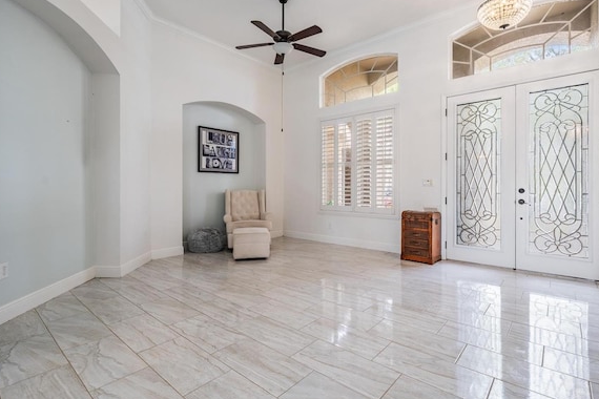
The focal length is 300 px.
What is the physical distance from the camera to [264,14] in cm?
466

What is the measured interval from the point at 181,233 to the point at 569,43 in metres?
6.20

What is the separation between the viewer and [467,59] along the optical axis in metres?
4.56

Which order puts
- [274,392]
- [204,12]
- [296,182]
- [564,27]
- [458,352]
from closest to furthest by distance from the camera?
[274,392]
[458,352]
[564,27]
[204,12]
[296,182]

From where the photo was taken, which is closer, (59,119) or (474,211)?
(59,119)

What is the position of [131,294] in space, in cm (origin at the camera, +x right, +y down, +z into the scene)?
(-181, 103, 329)

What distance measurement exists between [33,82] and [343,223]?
191 inches

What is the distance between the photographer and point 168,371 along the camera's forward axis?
190cm

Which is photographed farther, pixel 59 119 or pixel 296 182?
pixel 296 182

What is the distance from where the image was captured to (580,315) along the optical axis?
8.76ft

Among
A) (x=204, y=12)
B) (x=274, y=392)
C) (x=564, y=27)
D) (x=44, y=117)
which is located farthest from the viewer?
(x=204, y=12)

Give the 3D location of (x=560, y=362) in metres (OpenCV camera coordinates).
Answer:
(1.70, 1.07, 1.94)

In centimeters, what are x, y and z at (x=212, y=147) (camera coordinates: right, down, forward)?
(-172, -103, 602)

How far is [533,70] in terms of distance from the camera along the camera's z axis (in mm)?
3947

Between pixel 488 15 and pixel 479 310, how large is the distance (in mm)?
2920

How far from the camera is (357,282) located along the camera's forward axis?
11.9 ft

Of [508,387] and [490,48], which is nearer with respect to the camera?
[508,387]

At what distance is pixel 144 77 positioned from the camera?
455 centimetres

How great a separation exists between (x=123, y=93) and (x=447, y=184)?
4.80 meters

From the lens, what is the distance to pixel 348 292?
10.9 ft

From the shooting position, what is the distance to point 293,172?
6796 millimetres

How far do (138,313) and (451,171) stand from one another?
4509 mm

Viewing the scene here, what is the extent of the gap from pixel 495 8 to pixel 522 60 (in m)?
1.58
